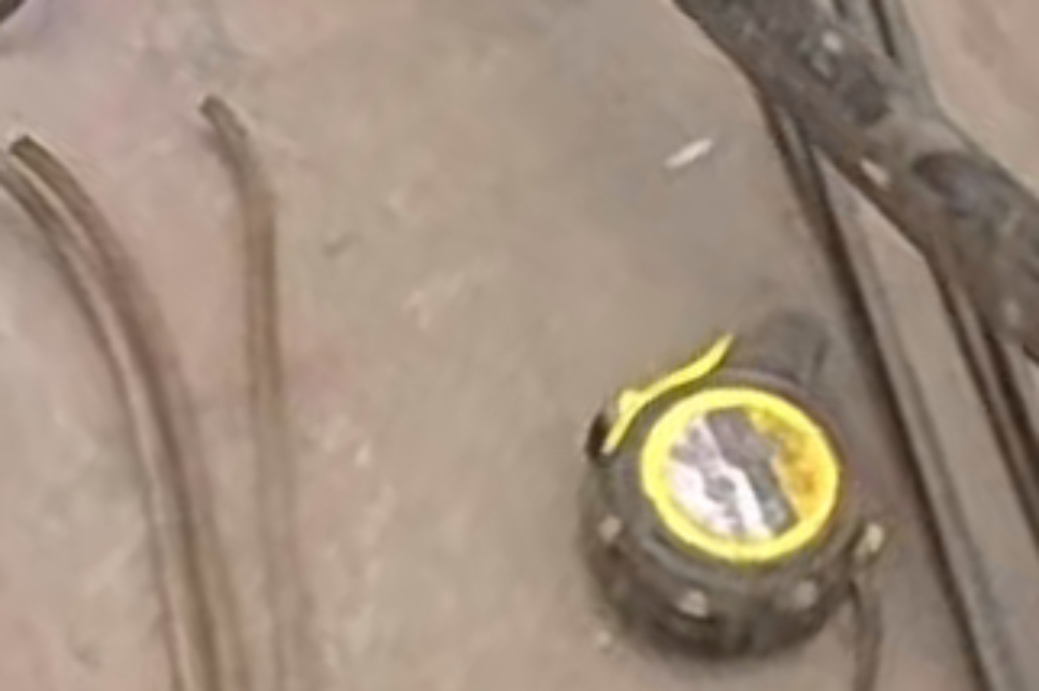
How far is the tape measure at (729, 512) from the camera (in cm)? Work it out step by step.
Endpoints: (731, 334), (731, 663)
Real size: about 8.8 cm
Apparent size = 663 - 334 = 329 px
Focal length: about 2360 px
Distance from the camera = focal length * real size / apparent size = 2360 * 8.8 / 329 = 63.1 cm
